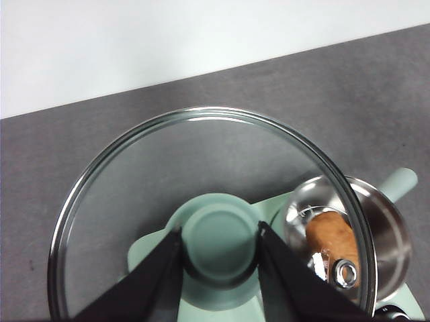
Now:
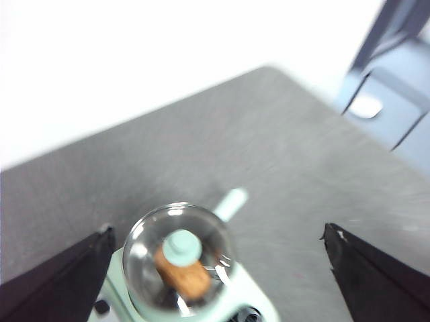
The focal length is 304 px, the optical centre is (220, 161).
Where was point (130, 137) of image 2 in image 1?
[270, 83]
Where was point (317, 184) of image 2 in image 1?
out of view
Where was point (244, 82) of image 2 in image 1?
[408, 41]
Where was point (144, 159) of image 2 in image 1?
[283, 111]
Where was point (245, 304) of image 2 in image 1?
[390, 303]
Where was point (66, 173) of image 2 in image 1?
hidden
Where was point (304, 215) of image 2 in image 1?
out of view
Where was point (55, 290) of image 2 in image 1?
on the gripper
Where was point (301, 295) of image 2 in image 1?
out of view
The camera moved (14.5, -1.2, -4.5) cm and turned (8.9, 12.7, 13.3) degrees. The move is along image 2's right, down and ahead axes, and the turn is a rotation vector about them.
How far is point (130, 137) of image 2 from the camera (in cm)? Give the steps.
Same point in image 1: (270, 83)
Lens distortion: small
Without the rotation = (270, 83) rotated by (-8.9, -12.7, -13.3) degrees = (189, 131)
Parallax in x = 189 - 130 = 59 px
Pixels from centre = 189 - 220 = -31 px
Depth = (focal length * move right - pixels from centre * move ahead) / parallax = (304 * 14.5 - (-31) * (-4.5)) / 59 = (4408 - 139.5) / 59 = 4268.5 / 59 = 72.3 cm
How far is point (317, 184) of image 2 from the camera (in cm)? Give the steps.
Same point in image 1: out of view, so can't triangulate
Estimated depth: about 71.8 cm
